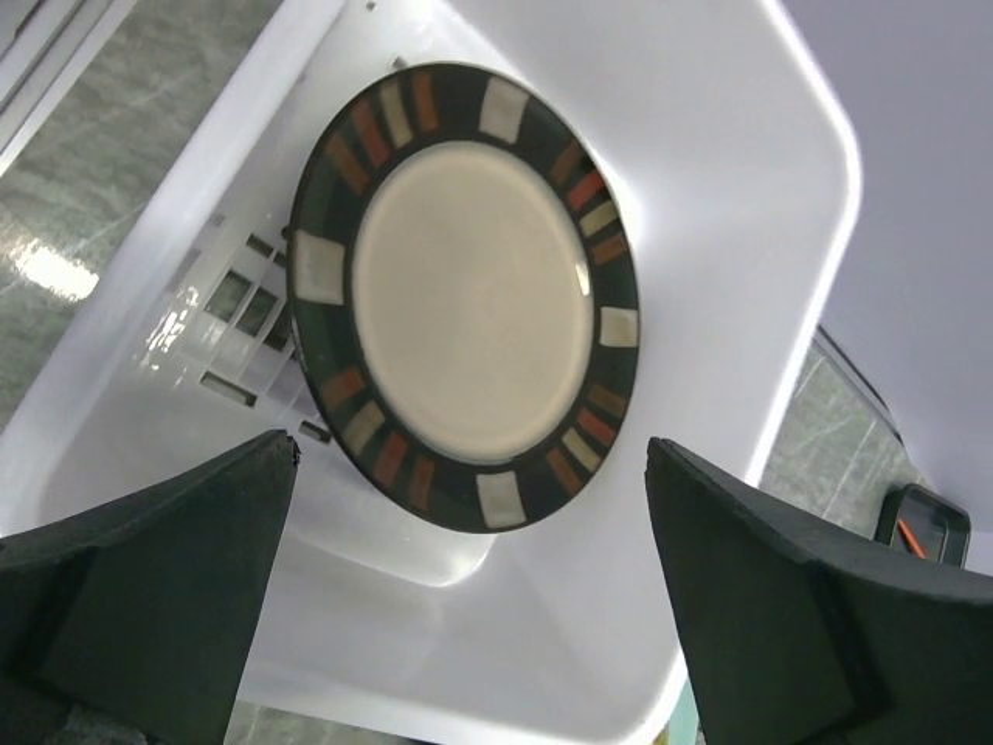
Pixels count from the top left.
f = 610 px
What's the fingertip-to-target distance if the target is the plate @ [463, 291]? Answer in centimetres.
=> 16.5 centimetres
